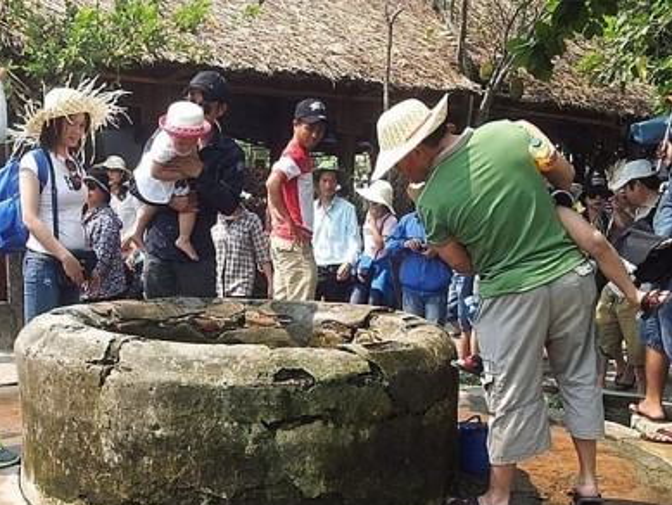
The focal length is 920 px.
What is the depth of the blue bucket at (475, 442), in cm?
409.0
